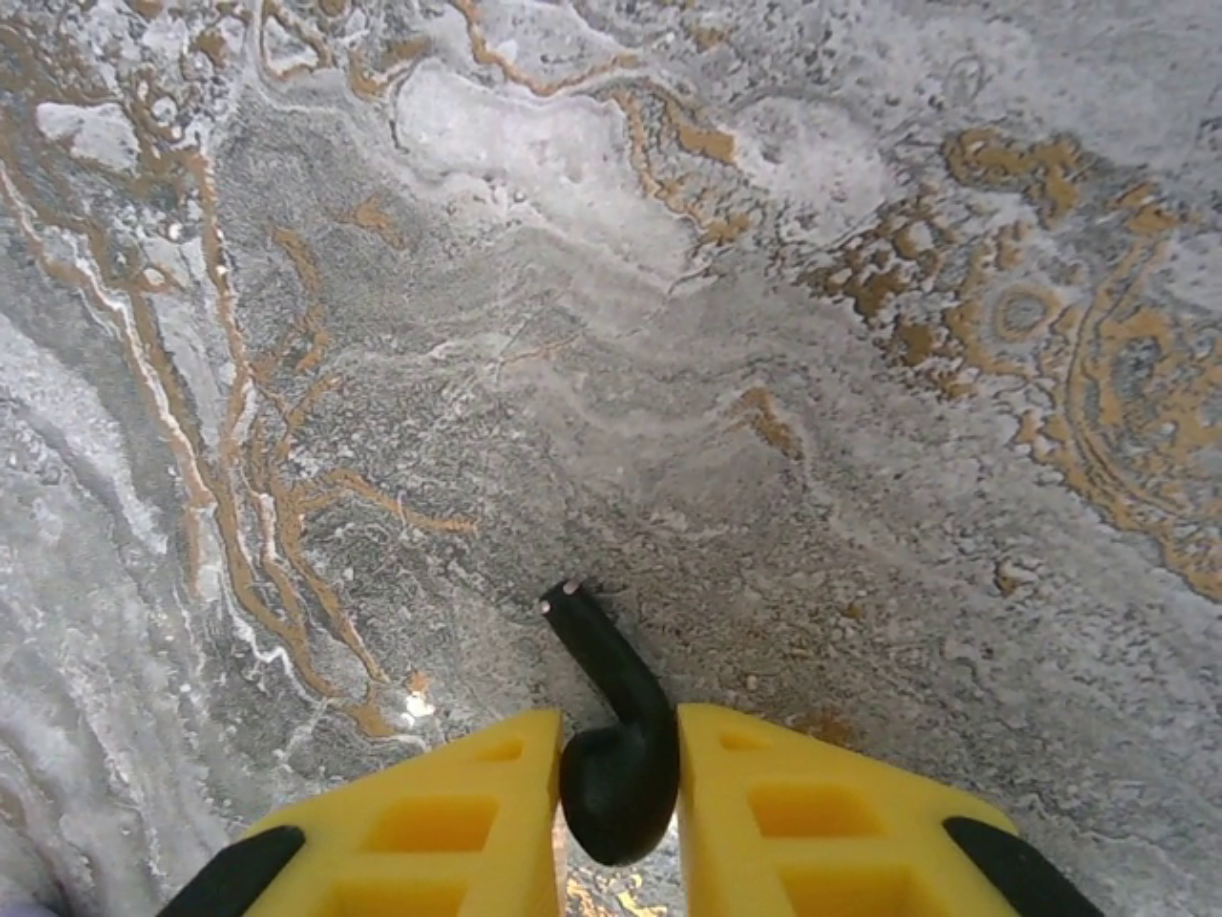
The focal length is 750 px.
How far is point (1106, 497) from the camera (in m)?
0.077
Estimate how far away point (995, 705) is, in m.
0.084
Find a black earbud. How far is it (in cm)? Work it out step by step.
Pixel: (617, 768)
Opposite edges: (605, 616), (627, 862)
Size in pixels = sqrt((627 - 605)^2 + (862 - 616)^2) = 247 px
True size: about 2.9 cm
Distance from the camera = focal length * true size / size in pixels = 750 * 2.9 / 247 = 8.8 cm
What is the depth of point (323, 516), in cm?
10.1
